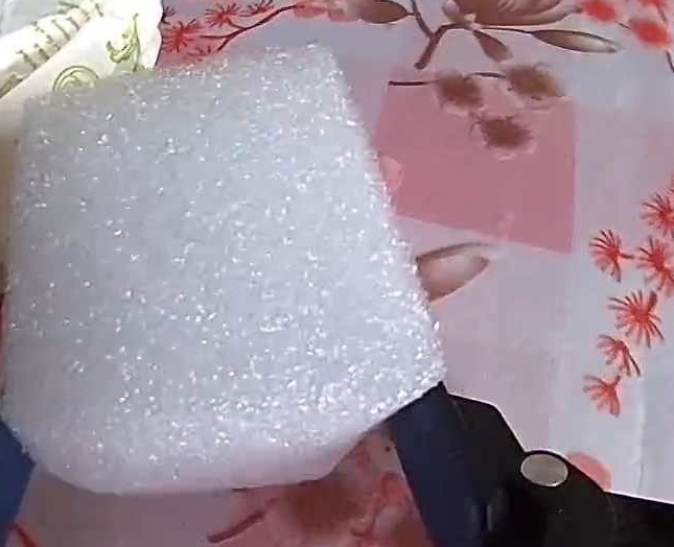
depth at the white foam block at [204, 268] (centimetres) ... 9
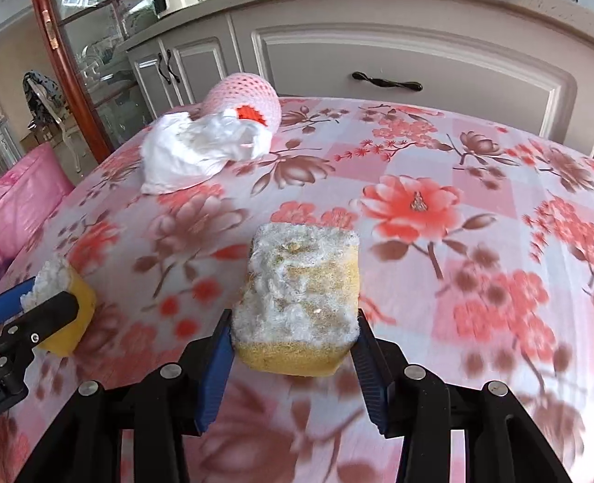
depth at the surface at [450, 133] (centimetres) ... 26
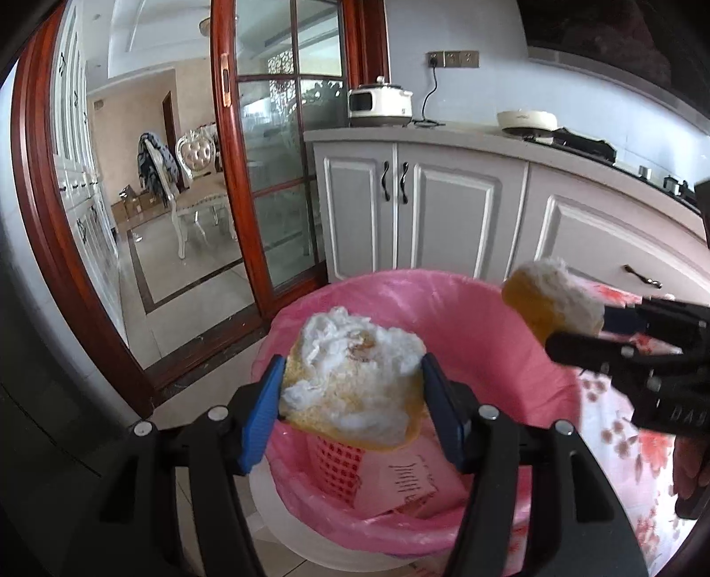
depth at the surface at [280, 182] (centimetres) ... 110
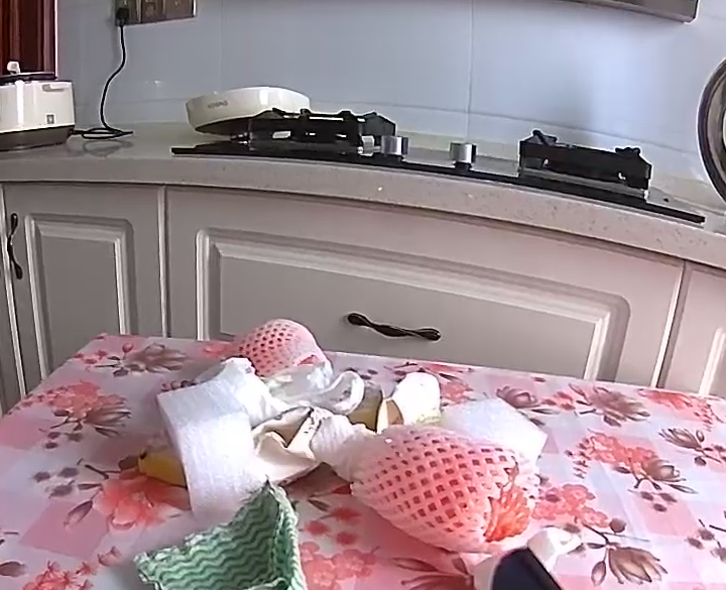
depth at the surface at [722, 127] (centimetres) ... 97
